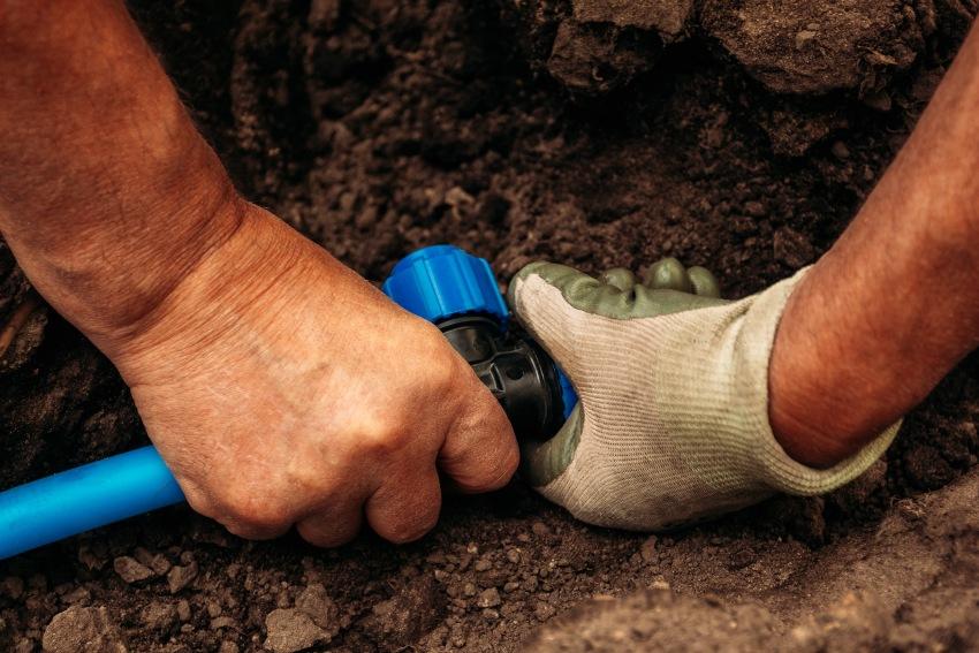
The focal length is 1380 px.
Measured end to end, the blue compression nut @ (446,285) is approximately 4.5 centimetres.
Of the glove cuff @ (753,410) and the blue compression nut @ (446,285), the shallower in depth is the glove cuff.
From where the picture was taken, the work glove @ (661,397) is about 47.6 centimetres away.
The glove cuff @ (753,410) is roughly 7.1 centimetres across.
